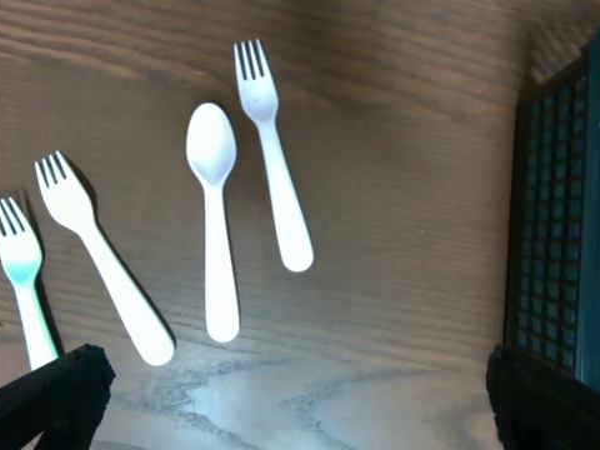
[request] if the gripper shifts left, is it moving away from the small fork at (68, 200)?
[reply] No
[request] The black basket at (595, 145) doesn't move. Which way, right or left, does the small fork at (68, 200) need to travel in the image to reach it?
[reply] Right
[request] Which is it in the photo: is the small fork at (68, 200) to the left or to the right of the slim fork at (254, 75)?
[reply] Left
